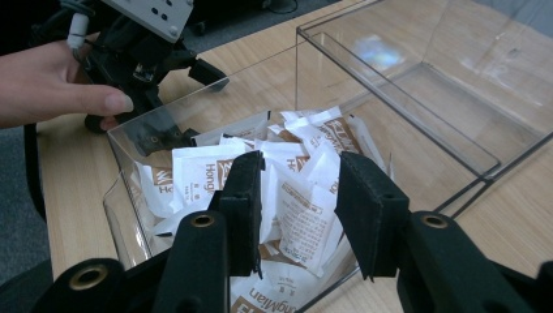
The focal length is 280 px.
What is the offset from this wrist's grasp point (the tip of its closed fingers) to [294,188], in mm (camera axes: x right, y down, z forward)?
(2, 13, 56)

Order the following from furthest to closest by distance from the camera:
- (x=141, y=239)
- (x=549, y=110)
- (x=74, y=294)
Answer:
1. (x=549, y=110)
2. (x=141, y=239)
3. (x=74, y=294)

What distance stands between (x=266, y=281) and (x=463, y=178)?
0.369 ft

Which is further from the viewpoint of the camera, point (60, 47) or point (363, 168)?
point (60, 47)

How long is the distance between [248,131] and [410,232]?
0.588 ft

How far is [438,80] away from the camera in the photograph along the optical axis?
0.327 m

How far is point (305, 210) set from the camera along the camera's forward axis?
0.570ft

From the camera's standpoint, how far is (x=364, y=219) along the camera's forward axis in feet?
0.261

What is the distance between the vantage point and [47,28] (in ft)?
0.722

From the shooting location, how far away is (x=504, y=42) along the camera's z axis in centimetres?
26.2

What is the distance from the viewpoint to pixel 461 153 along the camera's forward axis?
0.137 meters

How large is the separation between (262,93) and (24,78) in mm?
184

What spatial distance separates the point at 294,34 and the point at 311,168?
0.280 meters

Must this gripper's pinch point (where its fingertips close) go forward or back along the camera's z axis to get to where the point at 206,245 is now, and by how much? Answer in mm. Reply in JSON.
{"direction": "back", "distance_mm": 52}

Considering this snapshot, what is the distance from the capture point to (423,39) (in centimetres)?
31.3

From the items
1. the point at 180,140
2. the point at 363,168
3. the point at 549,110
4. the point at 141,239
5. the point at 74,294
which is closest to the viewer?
the point at 74,294

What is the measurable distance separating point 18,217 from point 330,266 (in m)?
1.244

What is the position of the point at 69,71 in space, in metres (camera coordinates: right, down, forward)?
(-0.169, -0.070, 0.231)

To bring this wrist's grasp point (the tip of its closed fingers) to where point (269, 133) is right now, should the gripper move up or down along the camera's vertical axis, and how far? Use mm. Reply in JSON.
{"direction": "up", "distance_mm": 25}

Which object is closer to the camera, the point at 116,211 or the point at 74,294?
the point at 74,294

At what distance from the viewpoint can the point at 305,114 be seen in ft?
0.791

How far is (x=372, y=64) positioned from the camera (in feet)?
0.975

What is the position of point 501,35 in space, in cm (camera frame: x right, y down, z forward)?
(20.9, -11.2, 26.1)

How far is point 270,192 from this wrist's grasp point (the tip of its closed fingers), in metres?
0.046

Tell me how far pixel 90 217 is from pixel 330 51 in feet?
0.804

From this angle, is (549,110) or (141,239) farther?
(549,110)

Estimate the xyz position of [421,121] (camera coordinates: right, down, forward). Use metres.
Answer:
(0.077, -0.018, 0.149)
